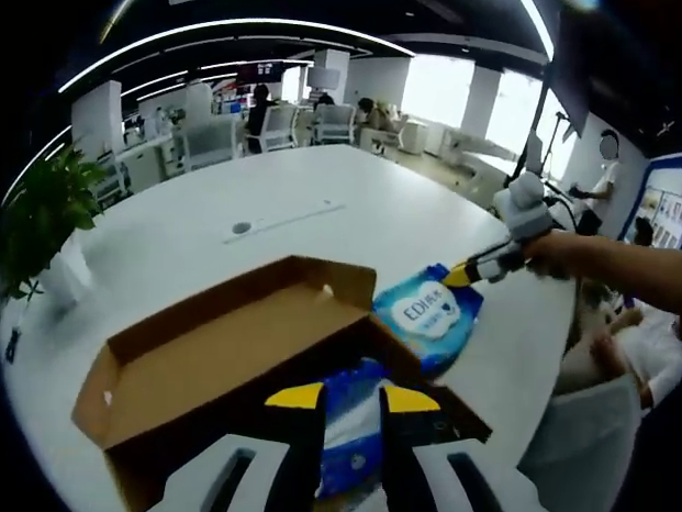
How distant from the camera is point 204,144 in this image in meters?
1.523

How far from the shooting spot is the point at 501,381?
0.227 m

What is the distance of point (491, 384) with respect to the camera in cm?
22.6

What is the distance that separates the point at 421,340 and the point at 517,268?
155 mm

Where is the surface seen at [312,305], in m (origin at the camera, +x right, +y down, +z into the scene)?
(-0.031, 0.053, 0.242)

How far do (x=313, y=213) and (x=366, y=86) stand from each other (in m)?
5.680

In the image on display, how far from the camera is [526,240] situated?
8.58 inches

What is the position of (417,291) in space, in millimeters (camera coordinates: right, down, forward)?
(105, 48, 302)

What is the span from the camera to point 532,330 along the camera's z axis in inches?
11.68

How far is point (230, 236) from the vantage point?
1.404ft

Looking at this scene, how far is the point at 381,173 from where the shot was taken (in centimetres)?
78.9

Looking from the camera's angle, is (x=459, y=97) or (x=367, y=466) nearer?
(x=367, y=466)

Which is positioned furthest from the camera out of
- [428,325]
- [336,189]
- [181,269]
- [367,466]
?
[336,189]

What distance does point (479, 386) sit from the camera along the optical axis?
22.5cm

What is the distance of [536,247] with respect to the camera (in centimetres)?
20.5

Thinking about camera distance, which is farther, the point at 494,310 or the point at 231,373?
the point at 494,310

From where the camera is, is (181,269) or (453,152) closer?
(181,269)

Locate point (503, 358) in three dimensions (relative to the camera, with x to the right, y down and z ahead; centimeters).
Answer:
(24.0, 14.6, 25.6)

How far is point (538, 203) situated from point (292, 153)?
931 millimetres

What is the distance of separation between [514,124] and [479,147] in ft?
2.836

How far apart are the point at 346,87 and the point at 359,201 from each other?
19.790 ft

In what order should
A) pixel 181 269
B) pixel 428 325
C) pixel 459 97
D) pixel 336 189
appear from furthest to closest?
pixel 459 97 → pixel 336 189 → pixel 181 269 → pixel 428 325

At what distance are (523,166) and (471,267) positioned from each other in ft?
2.716
